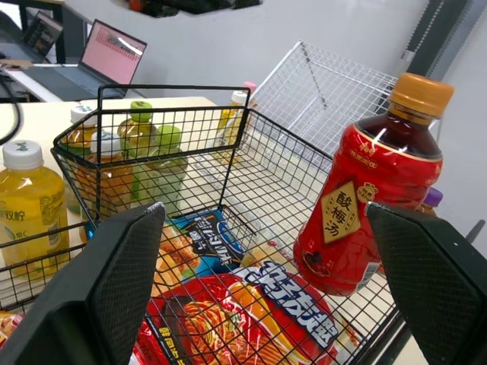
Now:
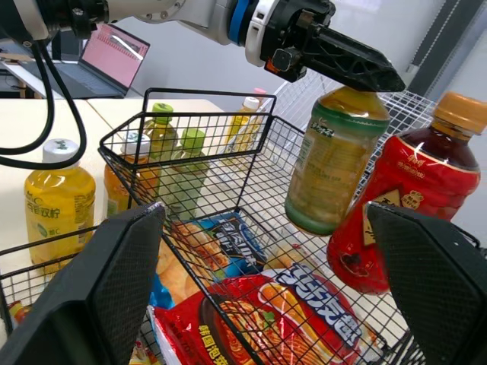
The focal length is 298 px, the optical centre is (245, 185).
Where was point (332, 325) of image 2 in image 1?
[305, 325]
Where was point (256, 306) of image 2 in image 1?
[223, 306]
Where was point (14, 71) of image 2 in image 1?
[15, 76]
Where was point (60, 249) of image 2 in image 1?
[31, 251]
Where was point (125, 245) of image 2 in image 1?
on the gripper
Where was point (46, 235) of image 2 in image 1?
[14, 237]
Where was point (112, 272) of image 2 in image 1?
on the gripper
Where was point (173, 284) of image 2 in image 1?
hidden
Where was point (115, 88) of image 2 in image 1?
[113, 89]
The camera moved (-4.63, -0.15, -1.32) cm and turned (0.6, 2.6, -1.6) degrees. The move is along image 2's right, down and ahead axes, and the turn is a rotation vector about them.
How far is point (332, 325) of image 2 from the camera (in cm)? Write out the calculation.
Match in image 1: (305, 325)
Lens distortion: small
Corrected for the turn = (305, 325) rotated by (-0.6, -2.6, 1.6) degrees = (287, 329)
Shift in x = 287 - 332 = -45 px
Pixels from centre = 287 - 245 = 42 px
Depth = (focal length × move right - pixels from centre × move ahead) / shift = (298 × (-4.63) - 42 × (-1.32)) / (-45) = (-1379.74 - (-55.44)) / (-45) = -1324.3 / (-45) = 29.4 cm
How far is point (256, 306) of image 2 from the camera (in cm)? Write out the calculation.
Match in image 1: (223, 306)
Lens distortion: small
Corrected for the turn = (223, 306) rotated by (-0.6, -2.6, 1.6) degrees = (206, 309)
Shift in x = 206 - 256 = -50 px
Pixels from centre = 206 - 245 = -39 px
Depth = (focal length × move right - pixels from centre × move ahead) / shift = (298 × (-4.63) - (-39) × (-1.32)) / (-50) = (-1379.74 - 51.48) / (-50) = -1431.22 / (-50) = 28.6 cm
